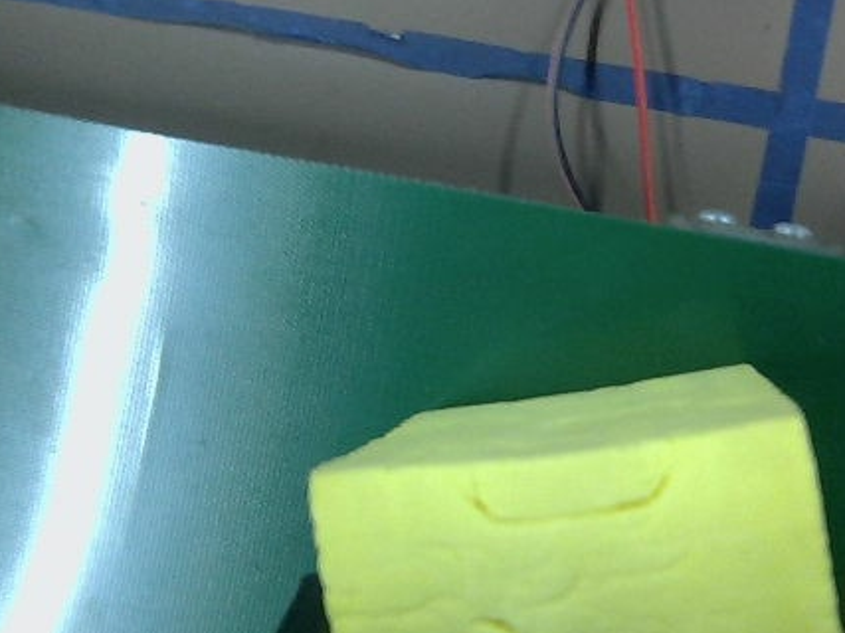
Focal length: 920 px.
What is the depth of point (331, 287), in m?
0.17
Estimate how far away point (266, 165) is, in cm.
17.7
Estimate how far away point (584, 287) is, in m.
0.17
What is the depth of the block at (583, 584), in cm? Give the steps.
Real span ≈ 7.3 cm
Endpoints: (329, 623), (828, 548)
Span in the image = √((828 - 329)² + (623 - 548)²) = 505 px
Depth = focal length · real span / span in the image = 920 · 7.3 / 505 = 13.3 cm
